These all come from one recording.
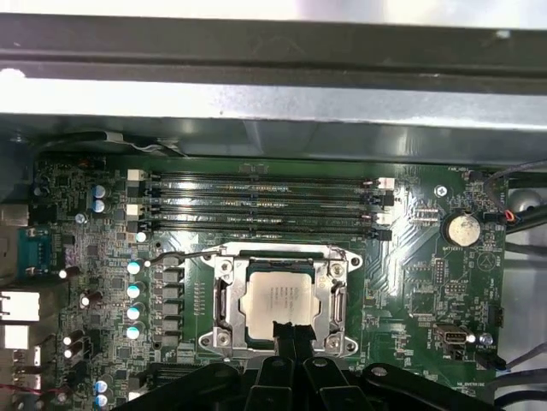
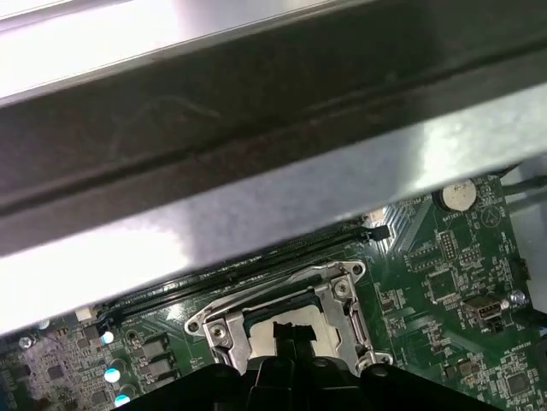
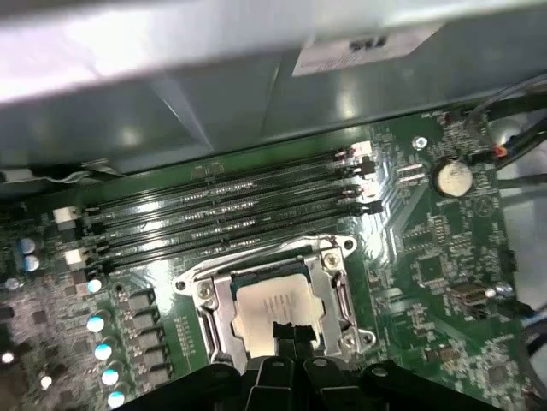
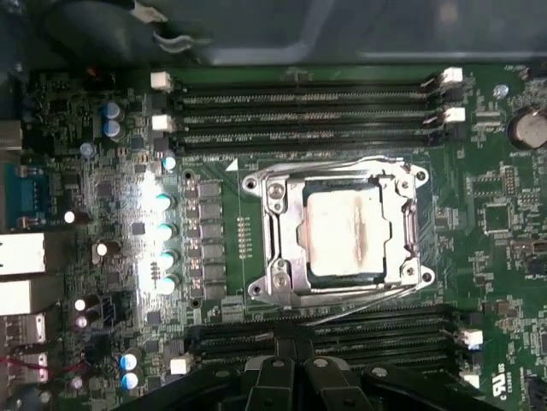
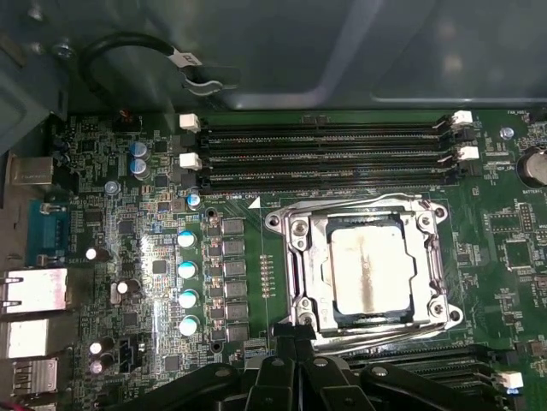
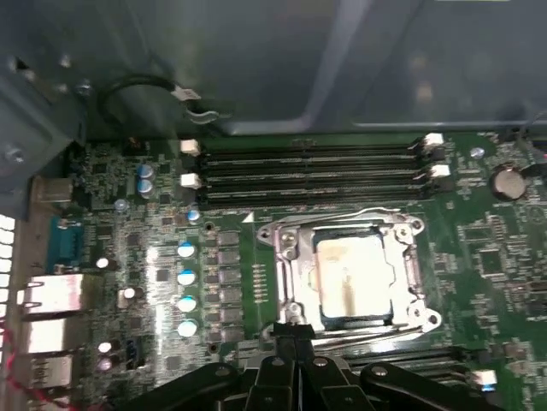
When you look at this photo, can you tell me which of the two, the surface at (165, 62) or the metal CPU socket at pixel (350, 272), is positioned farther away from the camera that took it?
metal CPU socket at pixel (350, 272)
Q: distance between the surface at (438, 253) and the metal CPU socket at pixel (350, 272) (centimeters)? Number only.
6.1
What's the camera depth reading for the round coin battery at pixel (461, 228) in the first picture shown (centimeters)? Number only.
21.1
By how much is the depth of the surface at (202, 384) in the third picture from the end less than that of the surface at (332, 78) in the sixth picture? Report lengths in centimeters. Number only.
7.1
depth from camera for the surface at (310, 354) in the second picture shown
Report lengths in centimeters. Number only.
13.2
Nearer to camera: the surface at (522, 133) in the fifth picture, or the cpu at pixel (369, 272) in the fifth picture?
cpu at pixel (369, 272) in the fifth picture
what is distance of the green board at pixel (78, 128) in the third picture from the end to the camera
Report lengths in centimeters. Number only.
17.4
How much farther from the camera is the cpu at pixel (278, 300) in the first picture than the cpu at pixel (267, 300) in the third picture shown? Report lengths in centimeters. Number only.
3.1
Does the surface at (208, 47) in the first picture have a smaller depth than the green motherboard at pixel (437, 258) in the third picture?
yes
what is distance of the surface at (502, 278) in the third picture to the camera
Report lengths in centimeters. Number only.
20.3
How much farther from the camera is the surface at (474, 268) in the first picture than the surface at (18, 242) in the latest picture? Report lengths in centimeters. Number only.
6.3
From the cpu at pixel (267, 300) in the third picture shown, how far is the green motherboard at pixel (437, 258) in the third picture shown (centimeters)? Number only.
10.3
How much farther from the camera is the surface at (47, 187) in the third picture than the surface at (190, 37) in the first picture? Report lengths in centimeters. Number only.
10.1
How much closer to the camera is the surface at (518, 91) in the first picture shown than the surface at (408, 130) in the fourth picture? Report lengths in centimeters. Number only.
12.3
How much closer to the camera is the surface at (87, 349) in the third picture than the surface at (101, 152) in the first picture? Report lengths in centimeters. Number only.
3.1
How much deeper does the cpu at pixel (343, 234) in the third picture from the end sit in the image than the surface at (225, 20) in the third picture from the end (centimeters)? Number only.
2.9
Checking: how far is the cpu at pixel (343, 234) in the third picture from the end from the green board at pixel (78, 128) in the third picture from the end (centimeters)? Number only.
14.9
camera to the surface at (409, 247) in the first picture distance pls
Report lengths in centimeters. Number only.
21.8
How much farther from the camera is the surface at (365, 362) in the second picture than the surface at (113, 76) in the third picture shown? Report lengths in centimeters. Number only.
15.6
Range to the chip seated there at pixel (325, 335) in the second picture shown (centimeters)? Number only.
18.3
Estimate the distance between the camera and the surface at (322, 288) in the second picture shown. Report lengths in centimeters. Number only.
18.2
